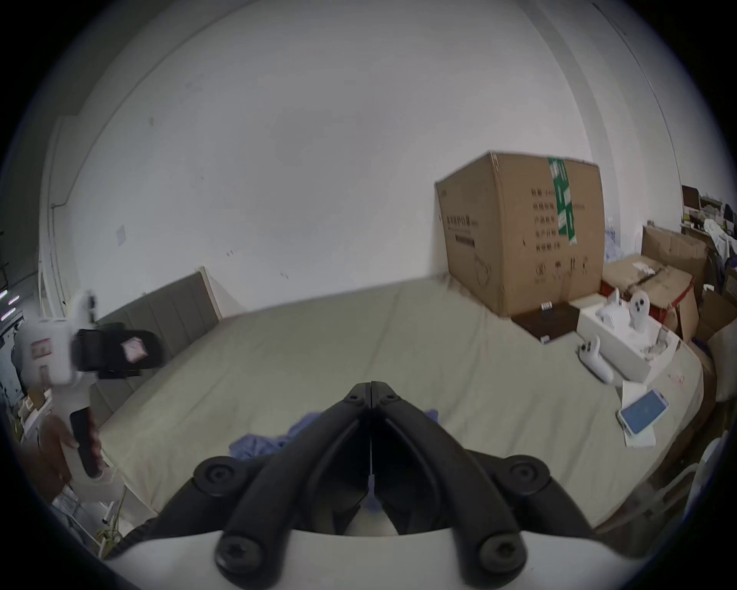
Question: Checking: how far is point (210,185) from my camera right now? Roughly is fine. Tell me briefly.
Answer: Around 1.03 meters.

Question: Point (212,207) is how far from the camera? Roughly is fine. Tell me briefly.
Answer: Around 1.08 meters.

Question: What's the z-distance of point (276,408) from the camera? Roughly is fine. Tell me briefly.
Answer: Close to 0.44 meters.

